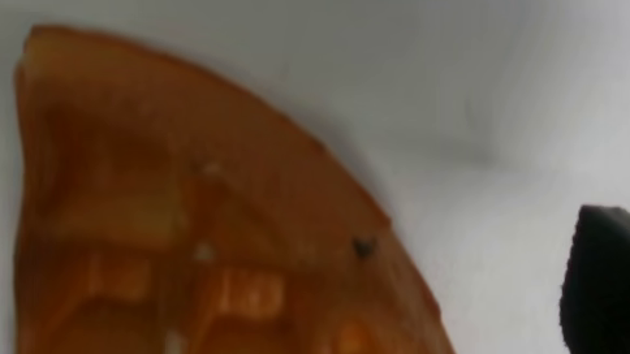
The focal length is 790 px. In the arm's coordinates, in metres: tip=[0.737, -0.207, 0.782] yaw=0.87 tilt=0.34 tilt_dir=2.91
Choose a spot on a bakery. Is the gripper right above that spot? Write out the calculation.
Bakery: pixel (212, 237)
Where the gripper would land: (268, 264)
Offset right in the picture: about -0.008 m
Offset up in the picture: about 0.005 m
Picture right, in the arm's axes = (cos(yaw), sin(yaw)) = (cos(0.87), sin(0.87)) = (0.645, 0.764)
Picture up, in the arm's axes = (-sin(yaw), cos(yaw)) = (-0.764, 0.645)
Move = offset right * picture right + offset up * picture up = -0.008 * (0.645, 0.764) + 0.005 * (-0.764, 0.645) = (-0.009, -0.003) m
New position = tip + move = (0.737, -0.207) + (-0.009, -0.003) = (0.728, -0.210) m
Length of the move = sqrt((-0.009)^2 + (-0.003)^2) = 0.009 m
Lined up (within 0.02 m)? 0.009 < 0.02, so yes
